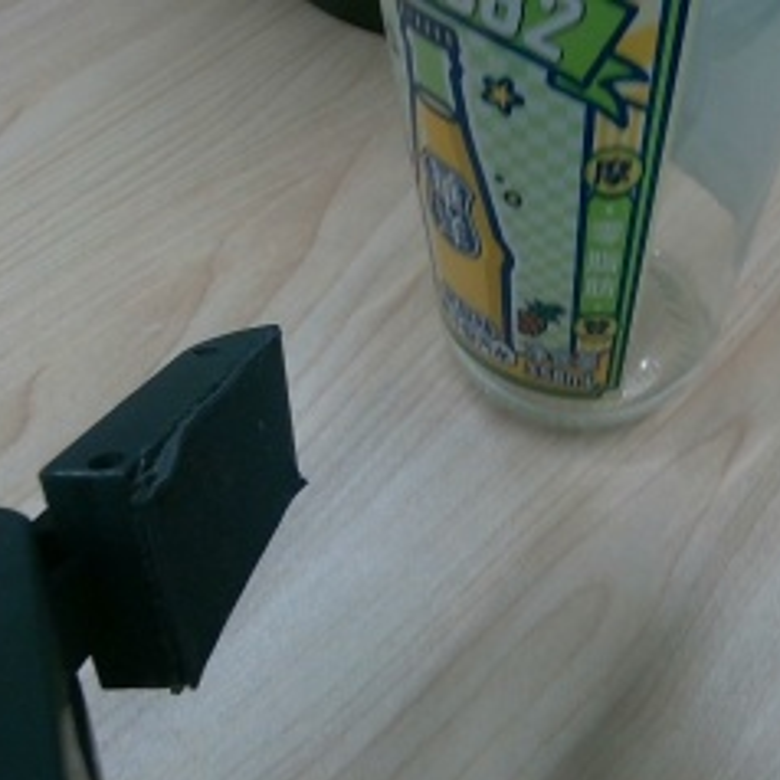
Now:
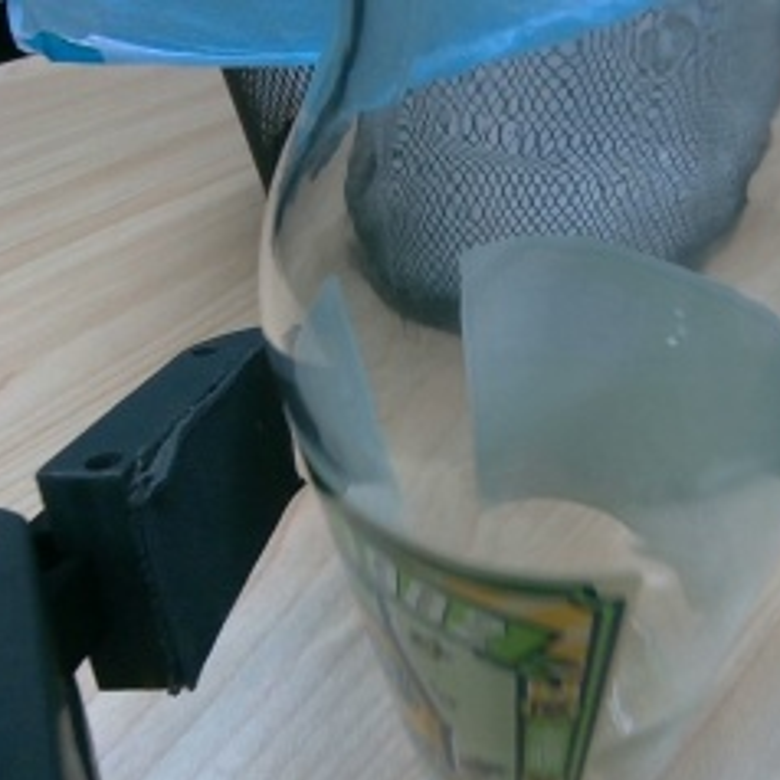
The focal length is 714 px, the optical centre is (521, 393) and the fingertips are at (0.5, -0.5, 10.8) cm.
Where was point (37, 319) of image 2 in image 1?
[36, 55]
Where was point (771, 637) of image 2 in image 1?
out of view
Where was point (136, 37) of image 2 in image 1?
out of view
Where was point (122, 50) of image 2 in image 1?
out of view
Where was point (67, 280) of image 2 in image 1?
[58, 20]
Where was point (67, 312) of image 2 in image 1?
[64, 50]
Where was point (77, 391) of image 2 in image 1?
[92, 118]
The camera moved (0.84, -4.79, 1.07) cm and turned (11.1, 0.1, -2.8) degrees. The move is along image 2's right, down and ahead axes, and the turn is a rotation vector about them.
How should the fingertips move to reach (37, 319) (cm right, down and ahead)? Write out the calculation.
Same point in image 1: (36, 55)
Lens distortion: small
With the camera's turn undone = (36, 55) rotated by (-11.1, -0.1, 2.8) degrees = (81, 191)
Disparity in y = 191 - 319 = -128 px
Pixels from centre = 191 - 393 = -202 px
Depth = (focal length × move down - pixels from centre × move ahead) / disparity = (714 × (-4.79) - (-202) × 1.07) / (-128) = (-3420.06 - (-216.14)) / (-128) = -3203.92 / (-128) = 25.0 cm
Right of the camera ≈ -17.1 cm
Down from the camera ≈ -2.6 cm
Offset = (right, down, depth) - fingertips = (-17.1, -2.6, 25.0) - (0.5, -0.5, 10.8) = (-17.6, -2.1, 14.2) cm
Is that point where the fingertips would close? no
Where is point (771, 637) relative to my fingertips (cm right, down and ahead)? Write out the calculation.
Same point in image 1: out of view, so can't triangulate
Estimated depth ≈ 17.3 cm
Right of the camera = (x - centre x) × depth / focal length = (771 - 521) × 17.3 / 714 = 6.1 cm
Down from the camera = (y - centre y) × depth / focal length = (637 - 393) × 17.3 / 714 = 5.9 cm
Offset = (right, down, depth) - fingertips = (6.1, 5.9, 17.3) - (0.5, -0.5, 10.8) = (5.6, 6.4, 6.5) cm
Is that point where the fingertips would close? no
